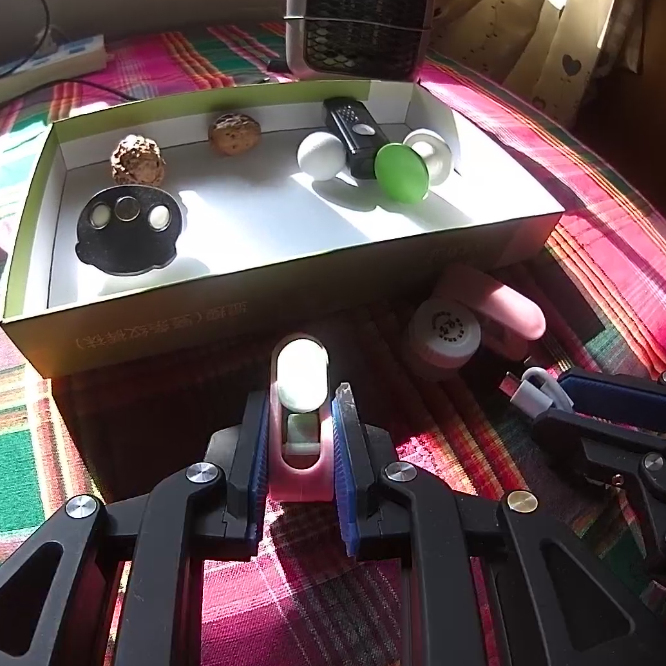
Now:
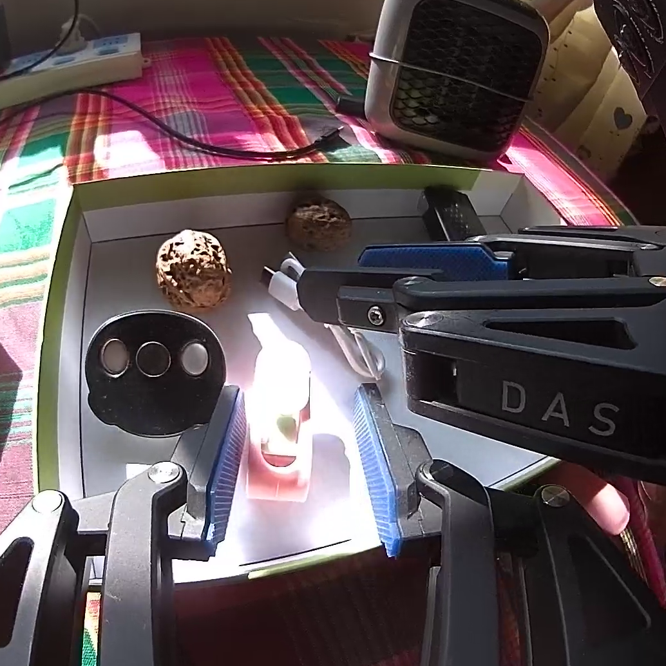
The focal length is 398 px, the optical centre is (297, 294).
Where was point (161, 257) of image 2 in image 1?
[114, 156]
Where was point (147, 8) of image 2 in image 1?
[109, 15]
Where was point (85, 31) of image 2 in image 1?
[56, 38]
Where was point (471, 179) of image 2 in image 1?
[365, 89]
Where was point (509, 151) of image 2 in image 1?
[431, 86]
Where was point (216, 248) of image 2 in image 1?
[152, 144]
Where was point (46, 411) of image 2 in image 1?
[23, 236]
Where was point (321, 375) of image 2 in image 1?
[233, 224]
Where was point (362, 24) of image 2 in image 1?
hidden
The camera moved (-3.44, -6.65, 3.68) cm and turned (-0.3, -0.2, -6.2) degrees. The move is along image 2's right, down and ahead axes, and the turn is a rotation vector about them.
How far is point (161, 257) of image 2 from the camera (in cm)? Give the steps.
Same point in image 1: (114, 156)
Lens distortion: too large to triangulate
Depth ≈ 14.0 cm
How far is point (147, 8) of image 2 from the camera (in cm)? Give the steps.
Same point in image 1: (109, 15)
Lens distortion: too large to triangulate
Depth ≈ 36.3 cm
